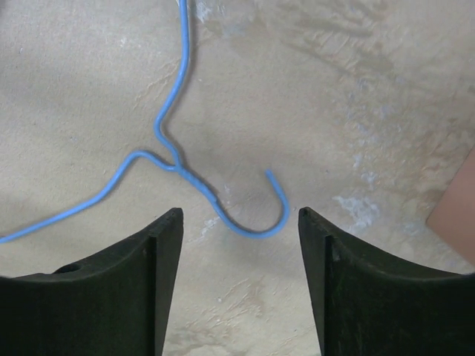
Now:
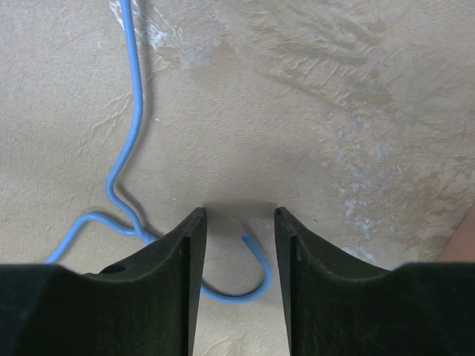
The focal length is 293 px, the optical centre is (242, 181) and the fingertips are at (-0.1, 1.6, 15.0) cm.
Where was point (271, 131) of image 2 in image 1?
[292, 92]
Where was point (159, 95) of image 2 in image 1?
[203, 60]
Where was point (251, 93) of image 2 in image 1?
[277, 60]
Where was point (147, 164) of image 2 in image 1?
[189, 118]
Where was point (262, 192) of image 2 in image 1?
[283, 144]
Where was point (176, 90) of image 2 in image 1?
[217, 56]
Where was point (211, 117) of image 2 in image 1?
[243, 79]
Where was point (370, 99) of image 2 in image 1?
[375, 66]
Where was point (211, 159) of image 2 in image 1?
[242, 115]
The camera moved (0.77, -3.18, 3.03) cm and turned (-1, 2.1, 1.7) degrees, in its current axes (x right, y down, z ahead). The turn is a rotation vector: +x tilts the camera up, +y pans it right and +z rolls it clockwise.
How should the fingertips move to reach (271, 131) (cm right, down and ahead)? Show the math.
Match in image 1: (292, 92)
Lens distortion: small
With the camera's turn undone = (292, 92) rotated by (1, -2.1, -1.7) degrees = (279, 86)
Shift in y = 86 - 131 = -45 px
Pixels from centre = 86 - 181 = -95 px
Depth = (focal length * move down - pixels from centre * move ahead) / shift = (293 * (-3.18) - (-95) * 3.03) / (-45) = (-931.74 - (-287.85)) / (-45) = -643.89 / (-45) = 14.3 cm
Right of the camera = (x - centre x) * depth / focal length = (271 - 242) * 14.3 / 293 = 1.4 cm
Down from the camera = (y - centre y) * depth / focal length = (131 - 181) * 14.3 / 293 = -2.4 cm
Offset = (right, down, depth) - fingertips = (1.4, -2.4, 14.3) - (-0.1, 1.6, 15.0) = (1.5, -4.0, -0.7) cm
Would the fingertips close on that exact spot? no
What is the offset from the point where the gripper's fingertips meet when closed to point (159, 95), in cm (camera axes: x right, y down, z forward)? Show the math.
Match in image 1: (203, 60)
Lens distortion: small
With the camera's turn undone = (203, 60) rotated by (1, -2.1, -1.7) degrees = (188, 55)
Shift in y = 55 - 95 = -40 px
Pixels from centre = 55 - 181 = -126 px
Depth = (focal length * move down - pixels from centre * move ahead) / shift = (293 * (-3.18) - (-126) * 3.03) / (-40) = (-931.74 - (-381.78)) / (-40) = -549.96 / (-40) = 13.7 cm
Right of the camera = (x - centre x) * depth / focal length = (159 - 242) * 13.7 / 293 = -3.9 cm
Down from the camera = (y - centre y) * depth / focal length = (95 - 181) * 13.7 / 293 = -4.0 cm
Offset = (right, down, depth) - fingertips = (-3.9, -4.0, 13.7) - (-0.1, 1.6, 15.0) = (-3.8, -5.6, -1.3) cm
Would the fingertips close on that exact spot? no
